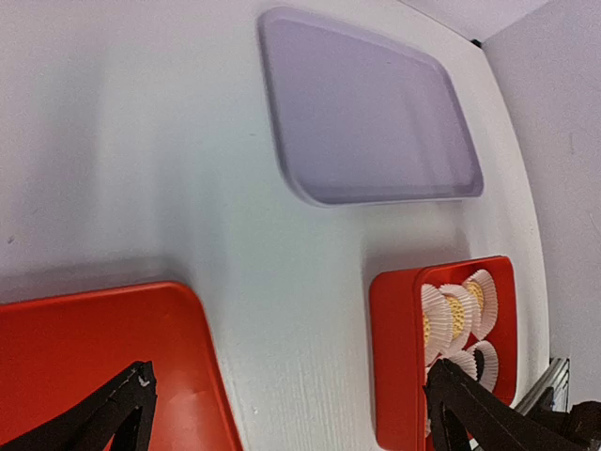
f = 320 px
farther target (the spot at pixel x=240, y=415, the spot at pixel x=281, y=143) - the spot at pixel x=281, y=143
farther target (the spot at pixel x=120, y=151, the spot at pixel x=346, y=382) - the spot at pixel x=346, y=382
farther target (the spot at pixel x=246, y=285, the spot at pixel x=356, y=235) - the spot at pixel x=356, y=235
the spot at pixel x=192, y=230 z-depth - 21.7 cm
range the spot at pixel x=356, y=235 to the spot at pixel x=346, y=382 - 13.0 cm
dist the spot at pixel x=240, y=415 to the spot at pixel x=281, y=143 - 21.7 cm
